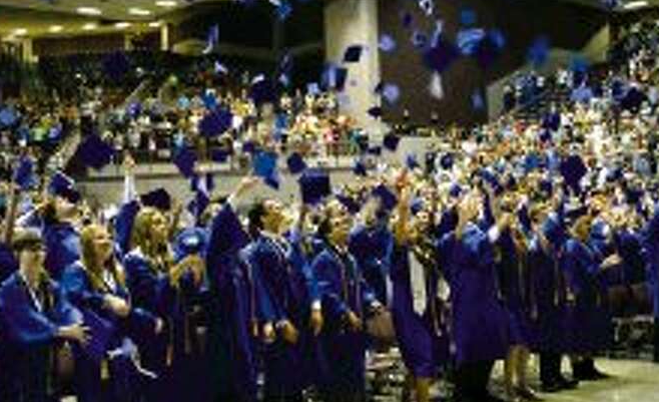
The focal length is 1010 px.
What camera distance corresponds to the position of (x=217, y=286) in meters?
6.86

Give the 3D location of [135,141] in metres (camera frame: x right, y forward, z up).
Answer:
(-4.36, 22.65, 1.33)

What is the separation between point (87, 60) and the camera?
3536 centimetres

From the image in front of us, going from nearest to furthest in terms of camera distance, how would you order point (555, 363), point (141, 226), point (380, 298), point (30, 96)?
1. point (141, 226)
2. point (380, 298)
3. point (555, 363)
4. point (30, 96)

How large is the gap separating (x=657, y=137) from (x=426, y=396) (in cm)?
1502

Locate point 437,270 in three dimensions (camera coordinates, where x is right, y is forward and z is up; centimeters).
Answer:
(87, 823, -56)

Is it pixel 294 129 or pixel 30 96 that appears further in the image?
pixel 30 96

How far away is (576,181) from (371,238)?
4421 millimetres

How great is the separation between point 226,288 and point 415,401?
2205 mm

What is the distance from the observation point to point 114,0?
27.3 meters

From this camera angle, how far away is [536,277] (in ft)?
30.2

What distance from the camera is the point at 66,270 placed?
20.3 ft

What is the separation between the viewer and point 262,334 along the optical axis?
692 centimetres

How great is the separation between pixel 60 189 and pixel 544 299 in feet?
14.4

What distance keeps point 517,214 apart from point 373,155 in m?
11.6

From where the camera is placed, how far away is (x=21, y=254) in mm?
5673

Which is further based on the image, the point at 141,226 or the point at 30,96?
the point at 30,96

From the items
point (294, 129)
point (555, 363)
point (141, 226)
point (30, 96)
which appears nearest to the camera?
point (141, 226)

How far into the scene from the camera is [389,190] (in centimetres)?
817

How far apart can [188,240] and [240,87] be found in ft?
78.4

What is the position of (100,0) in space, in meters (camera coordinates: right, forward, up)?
(-6.27, 27.54, 5.48)

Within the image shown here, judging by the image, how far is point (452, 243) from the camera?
8190 millimetres

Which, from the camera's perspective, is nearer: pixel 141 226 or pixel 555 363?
pixel 141 226
